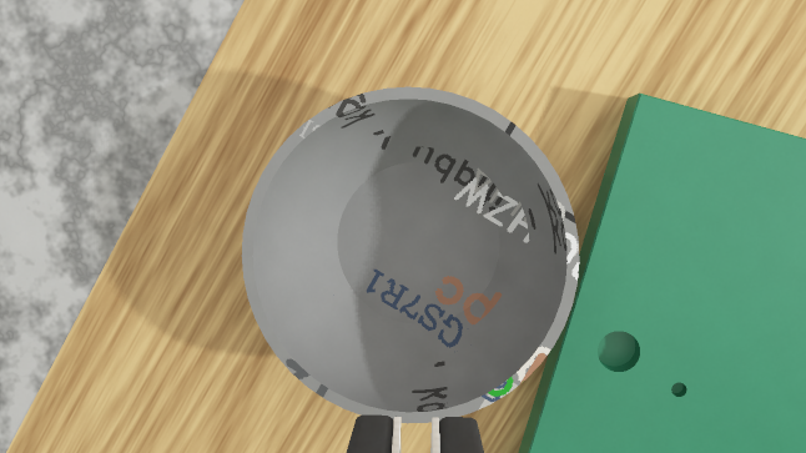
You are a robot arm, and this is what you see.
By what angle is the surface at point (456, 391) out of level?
78 deg.
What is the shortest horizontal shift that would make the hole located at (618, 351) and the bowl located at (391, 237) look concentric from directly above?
7.3 cm.
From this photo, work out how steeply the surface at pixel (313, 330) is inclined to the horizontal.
64 deg.
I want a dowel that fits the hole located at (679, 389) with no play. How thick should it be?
0.5 cm.
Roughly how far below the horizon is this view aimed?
81 deg.
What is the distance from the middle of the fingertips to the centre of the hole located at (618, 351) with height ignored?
5.7 cm.
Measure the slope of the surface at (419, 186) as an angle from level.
0 deg.
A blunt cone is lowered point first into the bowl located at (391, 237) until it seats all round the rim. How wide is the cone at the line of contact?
9.0 cm.
